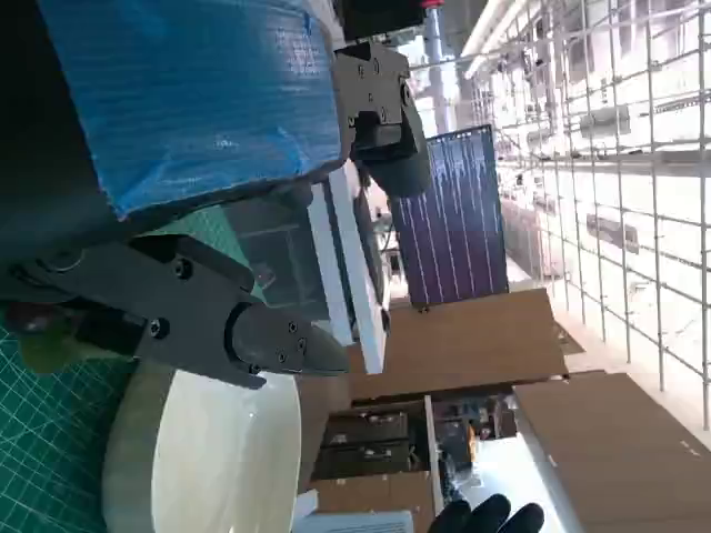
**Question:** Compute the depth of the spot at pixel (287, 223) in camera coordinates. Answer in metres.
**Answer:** 1.73

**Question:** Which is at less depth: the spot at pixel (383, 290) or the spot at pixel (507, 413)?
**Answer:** spot at pixel (383, 290)

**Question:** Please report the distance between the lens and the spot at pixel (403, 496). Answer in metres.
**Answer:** 2.32

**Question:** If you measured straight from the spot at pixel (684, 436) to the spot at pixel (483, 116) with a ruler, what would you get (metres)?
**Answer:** 3.60

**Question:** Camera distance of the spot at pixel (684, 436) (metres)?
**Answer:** 2.36

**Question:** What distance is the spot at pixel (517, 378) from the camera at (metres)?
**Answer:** 3.65

